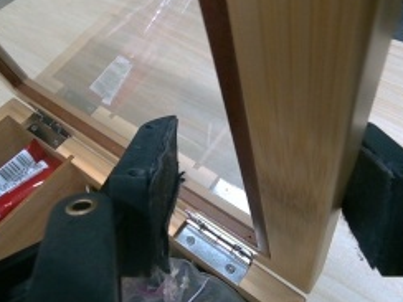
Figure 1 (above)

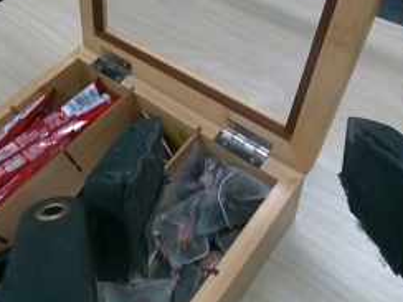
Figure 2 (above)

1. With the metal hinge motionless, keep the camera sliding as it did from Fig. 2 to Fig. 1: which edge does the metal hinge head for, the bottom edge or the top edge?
the bottom edge
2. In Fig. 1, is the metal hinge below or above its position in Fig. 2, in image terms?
below
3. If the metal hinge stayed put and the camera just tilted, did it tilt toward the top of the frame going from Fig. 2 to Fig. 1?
yes
